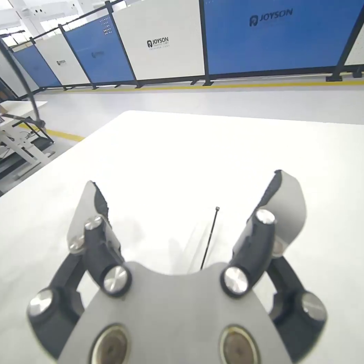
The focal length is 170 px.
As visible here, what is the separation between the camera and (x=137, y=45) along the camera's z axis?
7.175 feet

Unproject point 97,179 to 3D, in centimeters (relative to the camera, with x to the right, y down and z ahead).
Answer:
(-19.4, -0.8, 35.9)

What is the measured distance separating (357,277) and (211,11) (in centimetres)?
246.1

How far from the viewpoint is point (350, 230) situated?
0.20m

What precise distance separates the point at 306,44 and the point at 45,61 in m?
4.53

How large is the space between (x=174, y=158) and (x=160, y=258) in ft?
0.67

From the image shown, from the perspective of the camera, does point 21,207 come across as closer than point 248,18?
Yes

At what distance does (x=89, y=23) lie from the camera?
2.23 metres

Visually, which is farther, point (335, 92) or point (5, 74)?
point (5, 74)

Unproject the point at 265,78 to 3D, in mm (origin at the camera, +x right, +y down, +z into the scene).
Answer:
(1051, -1293, 1869)

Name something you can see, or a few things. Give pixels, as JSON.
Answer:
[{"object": "small knob", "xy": [41, 121]}]

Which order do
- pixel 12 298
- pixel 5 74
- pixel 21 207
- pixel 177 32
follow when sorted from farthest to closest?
pixel 5 74 → pixel 177 32 → pixel 21 207 → pixel 12 298

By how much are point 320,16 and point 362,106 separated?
3.037 feet

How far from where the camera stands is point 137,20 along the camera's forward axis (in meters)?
1.95

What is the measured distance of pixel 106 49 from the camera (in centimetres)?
243.3

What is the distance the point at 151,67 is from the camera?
7.703 feet

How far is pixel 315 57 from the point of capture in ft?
5.14

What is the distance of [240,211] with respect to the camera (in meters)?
0.24
